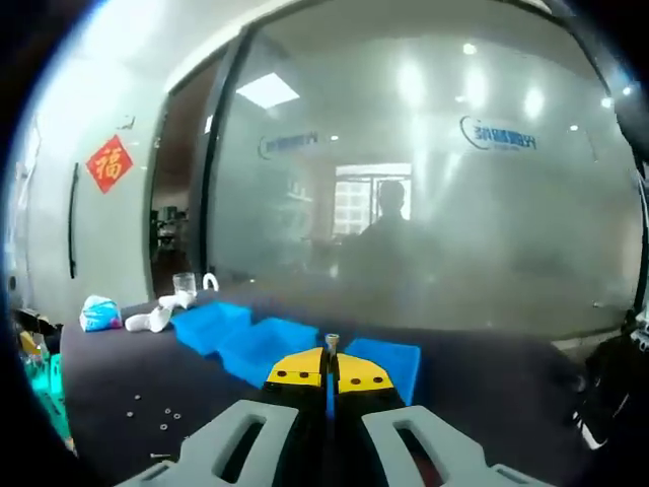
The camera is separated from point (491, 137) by 387 mm.
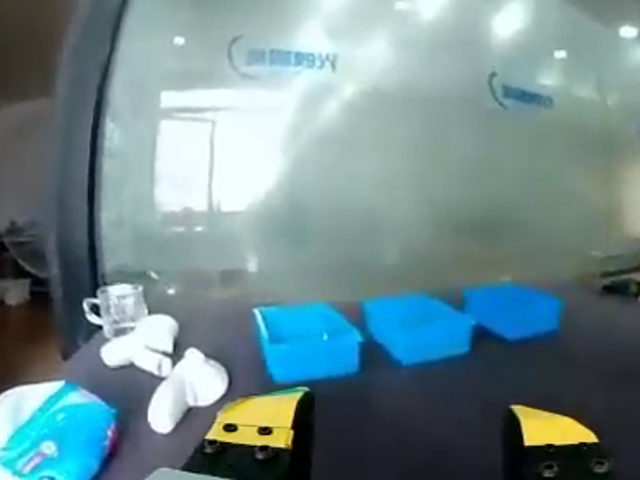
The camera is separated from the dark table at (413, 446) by 275 mm.
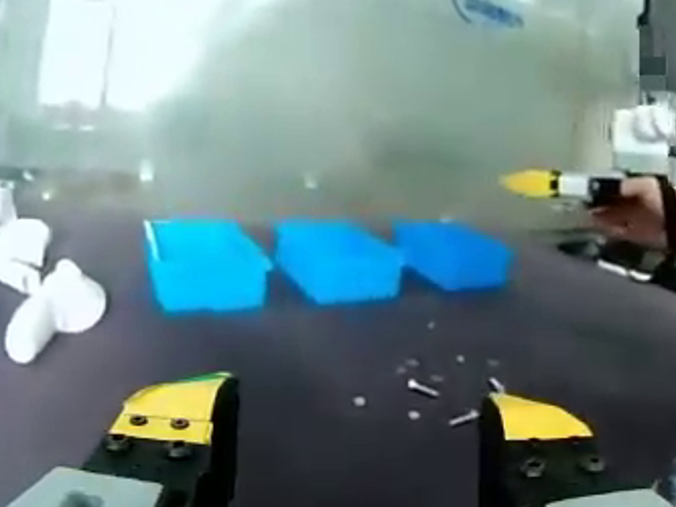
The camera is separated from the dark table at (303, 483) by 226 mm.
